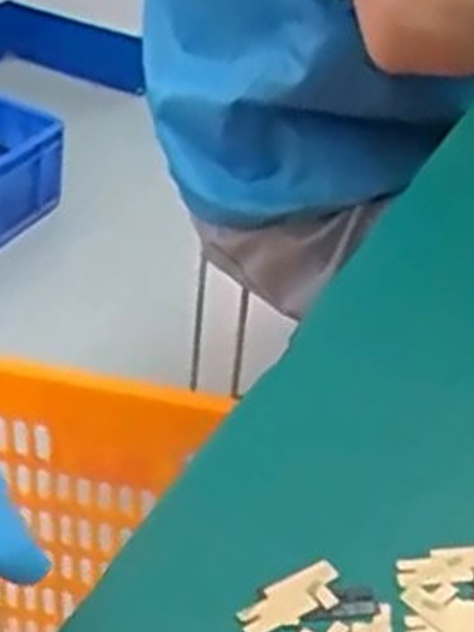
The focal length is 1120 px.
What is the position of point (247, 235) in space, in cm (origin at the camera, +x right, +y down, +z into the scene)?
(0.9, -7.0, 97.0)

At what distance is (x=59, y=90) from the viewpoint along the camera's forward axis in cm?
220.9

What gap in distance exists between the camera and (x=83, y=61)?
2.197 metres

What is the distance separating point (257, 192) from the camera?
93.1 cm

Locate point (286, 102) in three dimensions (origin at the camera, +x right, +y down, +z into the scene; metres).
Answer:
(0.041, -0.175, 0.922)

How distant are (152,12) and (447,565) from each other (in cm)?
70.8

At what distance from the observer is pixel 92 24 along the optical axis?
214.1 centimetres

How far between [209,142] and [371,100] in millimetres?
152

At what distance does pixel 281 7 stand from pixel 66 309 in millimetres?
1514

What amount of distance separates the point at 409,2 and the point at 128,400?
421 millimetres

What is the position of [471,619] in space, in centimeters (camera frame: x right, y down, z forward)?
(8.0, 10.3, 37.7)

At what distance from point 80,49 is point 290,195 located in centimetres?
138.6

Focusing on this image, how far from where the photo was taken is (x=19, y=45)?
7.391 feet

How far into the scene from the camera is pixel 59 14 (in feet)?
7.107

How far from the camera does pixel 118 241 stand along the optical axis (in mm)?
2267

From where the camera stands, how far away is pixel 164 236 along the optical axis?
2.188 m

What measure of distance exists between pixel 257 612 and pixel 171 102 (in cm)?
67.5

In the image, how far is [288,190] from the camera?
925 mm
